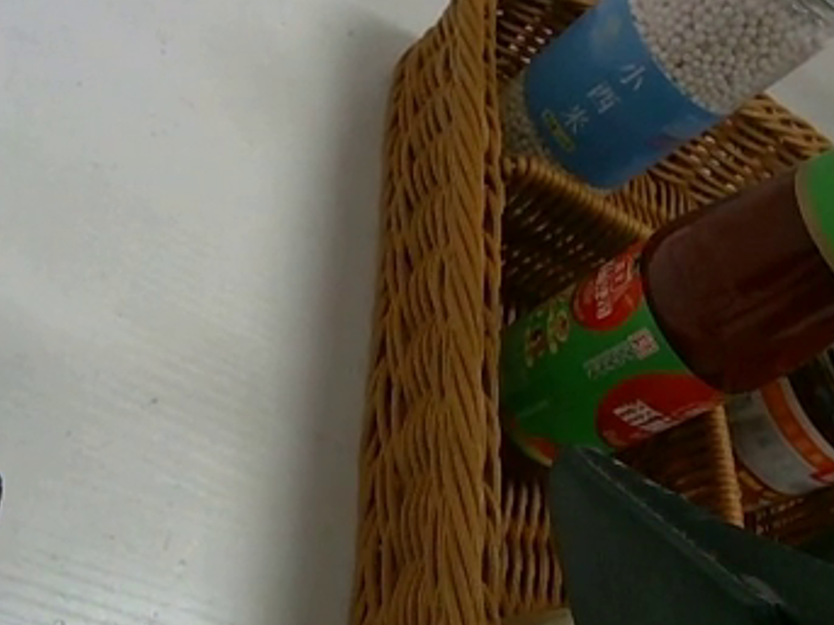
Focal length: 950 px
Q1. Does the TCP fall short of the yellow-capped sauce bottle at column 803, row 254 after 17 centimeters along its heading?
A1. No

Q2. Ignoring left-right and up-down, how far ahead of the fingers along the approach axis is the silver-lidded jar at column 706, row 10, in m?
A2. Roughly 0.19 meters ahead of the tips.

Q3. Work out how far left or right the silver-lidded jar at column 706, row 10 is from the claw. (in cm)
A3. Best guess: 13 centimeters right.

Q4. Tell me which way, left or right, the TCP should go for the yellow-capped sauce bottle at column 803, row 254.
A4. Pretty sure it's right.

